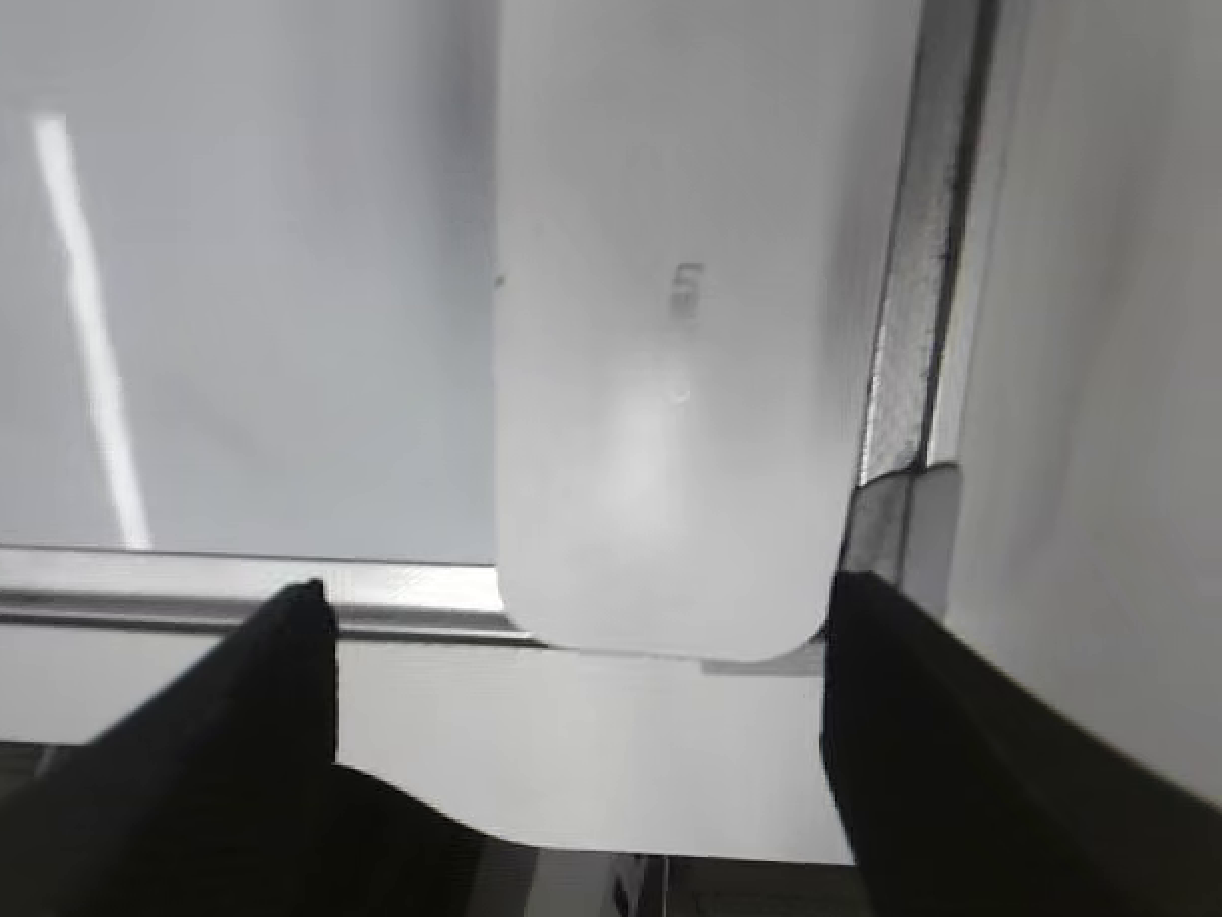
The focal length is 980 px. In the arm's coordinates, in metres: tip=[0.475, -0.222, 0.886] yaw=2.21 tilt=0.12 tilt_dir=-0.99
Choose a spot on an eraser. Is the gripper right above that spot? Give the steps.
Eraser: pixel (679, 332)
Spot straight below the gripper: (606, 459)
Error right in the picture ≈ 0.012 m
Error up in the picture ≈ 0.022 m
Picture right, in the arm's axes = (cos(yaw), sin(yaw)) = (cos(2.21), sin(2.21)) = (-0.597, 0.803)
Picture up, in the arm's axes = (-sin(yaw), cos(yaw)) = (-0.803, -0.597)
Move = error right * picture right + error up * picture up = 0.012 * (-0.597, 0.803) + 0.022 * (-0.803, -0.597) = (-0.025, -0.003) m
Target = tip + move = (0.475, -0.222) + (-0.025, -0.003) = (0.450, -0.225) m
Length of the move = sqrt((-0.025)^2 + (-0.003)^2) = 0.025 m
Lined up (within 0.02 m)? 0.025 >= 0.02, so no
